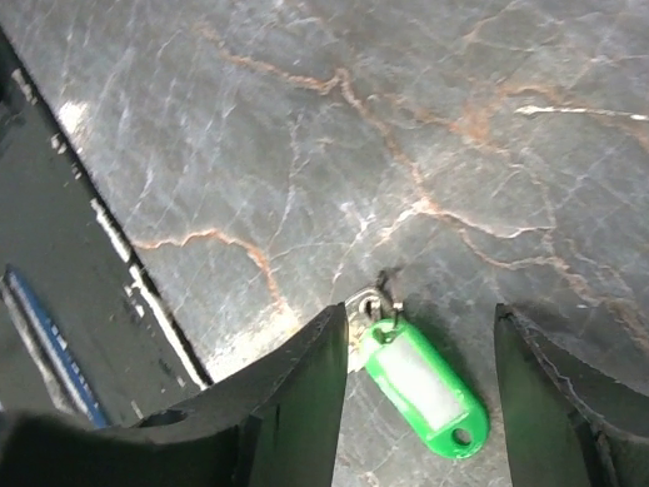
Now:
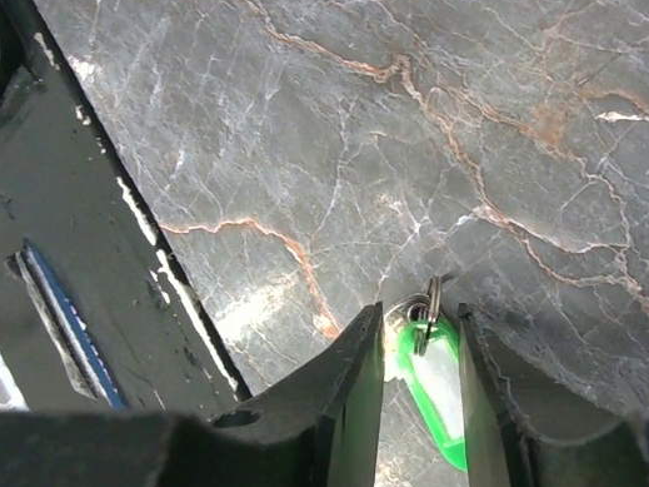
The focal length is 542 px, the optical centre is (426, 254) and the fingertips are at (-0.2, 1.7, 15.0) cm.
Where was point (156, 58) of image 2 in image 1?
[123, 86]
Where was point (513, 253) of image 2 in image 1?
[451, 243]
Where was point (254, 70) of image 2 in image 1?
[211, 91]
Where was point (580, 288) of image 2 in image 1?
[514, 271]
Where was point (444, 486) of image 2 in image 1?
[404, 473]
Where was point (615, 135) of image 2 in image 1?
[533, 127]
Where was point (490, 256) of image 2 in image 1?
[431, 247]
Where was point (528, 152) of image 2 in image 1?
[458, 148]
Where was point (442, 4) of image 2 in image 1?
[373, 19]
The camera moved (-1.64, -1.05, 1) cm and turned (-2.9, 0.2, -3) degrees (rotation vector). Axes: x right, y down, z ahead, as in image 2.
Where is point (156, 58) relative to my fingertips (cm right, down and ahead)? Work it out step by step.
Match in image 1: (123, 86)
Lens distortion: small
Corrected for the turn = (123, 86) rotated by (2.9, -0.2, 3) degrees = (125, 39)
Shift in x = 125 − 156 = -31 px
Pixels from centre = 125 − 426 = -301 px
Depth = (focal length × move right − pixels from centre × move ahead) / shift = (542 × (-1.64) − (-301) × 1) / (-31) = (-888.88 − (-301)) / (-31) = -587.88 / (-31) = 19.0 cm
Right of the camera = (x − centre x) × depth / focal length = (156 − 426) × 19.0 / 542 = -9.5 cm
Down from the camera = (y − centre y) × depth / focal length = (58 − 254) × 19.0 / 542 = -6.9 cm
Offset = (right, down, depth) − fingertips = (-9.5, -6.9, 19.0) − (-0.2, 1.7, 15.0) = (-9.3, -8.6, 4.0) cm
If I closed now, would that point be between the fingertips? no
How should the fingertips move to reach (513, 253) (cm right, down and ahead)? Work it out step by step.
Match in image 1: (451, 243)
Lens distortion: small
Corrected for the turn = (451, 243) rotated by (2.9, -0.2, 3) degrees = (450, 217)
Shift in x = 450 − 513 = -63 px
Pixels from centre = 450 − 426 = 24 px
Depth = (focal length × move right − pixels from centre × move ahead) / shift = (542 × (-1.64) − 24 × 1) / (-63) = (-888.88 − 24) / (-63) = -912.88 / (-63) = 14.5 cm
Right of the camera = (x − centre x) × depth / focal length = (513 − 426) × 14.5 / 542 = 2.3 cm
Down from the camera = (y − centre y) × depth / focal length = (253 − 254) × 14.5 / 542 = 0.0 cm
Offset = (right, down, depth) − fingertips = (2.3, 0.0, 14.5) − (-0.2, 1.7, 15.0) = (2.5, -1.7, -0.5) cm
If I closed now, would that point be between the fingertips? maybe
